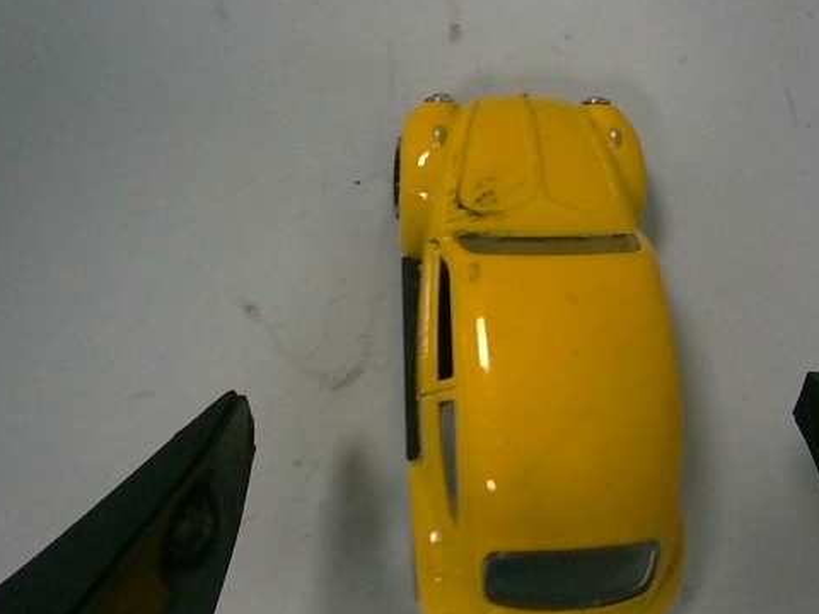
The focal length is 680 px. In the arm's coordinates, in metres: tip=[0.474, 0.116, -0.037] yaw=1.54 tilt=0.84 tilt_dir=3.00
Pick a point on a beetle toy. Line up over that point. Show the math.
Beetle toy: pixel (543, 374)
Spot straight below the gripper: (495, 397)
Error right in the image ≈ 0.005 m
Error up in the image ≈ 0.002 m
Image right, in the arm's axes = (cos(yaw), sin(yaw)) = (cos(1.54), sin(1.54)) = (0.031, 1.000)
Image up, in the arm's axes = (-sin(yaw), cos(yaw)) = (-1.000, 0.031)
Move = error right × image right + error up × image up = 0.005 × (0.031, 1.000) + 0.002 × (-1.000, 0.031) = (-0.002, 0.005) m
New position = tip + move = (0.474, 0.116) + (-0.002, 0.005) = (0.472, 0.121) m
Length of the move = √((-0.002)² + 0.005²) = 0.005 m
Already lined up (within 0.02 m)? 0.005 < 0.02, so yes
